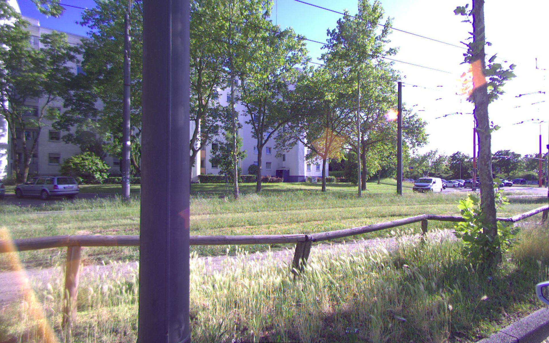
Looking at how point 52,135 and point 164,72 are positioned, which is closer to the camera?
point 164,72

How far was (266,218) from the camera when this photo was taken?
29.0 feet

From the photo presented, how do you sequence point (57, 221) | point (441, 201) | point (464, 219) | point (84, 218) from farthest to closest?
point (441, 201) → point (84, 218) → point (57, 221) → point (464, 219)

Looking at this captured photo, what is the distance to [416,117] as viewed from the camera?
31601 millimetres

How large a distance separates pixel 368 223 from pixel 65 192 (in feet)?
62.1

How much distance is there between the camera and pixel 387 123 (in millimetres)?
32719

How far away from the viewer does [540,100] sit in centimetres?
1801

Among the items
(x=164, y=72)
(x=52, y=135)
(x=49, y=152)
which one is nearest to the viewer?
(x=164, y=72)

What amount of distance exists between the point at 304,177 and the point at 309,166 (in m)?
6.98

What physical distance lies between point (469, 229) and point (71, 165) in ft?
124

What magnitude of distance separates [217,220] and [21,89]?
25823mm

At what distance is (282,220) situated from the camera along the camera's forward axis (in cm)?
862

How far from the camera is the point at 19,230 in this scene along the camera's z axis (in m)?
6.75

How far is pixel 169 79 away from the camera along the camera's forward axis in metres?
1.86

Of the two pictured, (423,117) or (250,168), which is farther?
(250,168)

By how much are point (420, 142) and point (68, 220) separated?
3409 centimetres

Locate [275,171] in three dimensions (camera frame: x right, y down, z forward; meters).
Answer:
(-0.27, -0.37, 53.96)

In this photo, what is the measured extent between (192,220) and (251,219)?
172 cm

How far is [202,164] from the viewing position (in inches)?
1828

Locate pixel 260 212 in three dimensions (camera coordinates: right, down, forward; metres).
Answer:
(-0.59, 1.42, 10.61)

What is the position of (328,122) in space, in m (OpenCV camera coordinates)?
(6.31, -6.04, 34.34)

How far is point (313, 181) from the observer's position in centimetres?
4579

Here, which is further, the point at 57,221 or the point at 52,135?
the point at 52,135
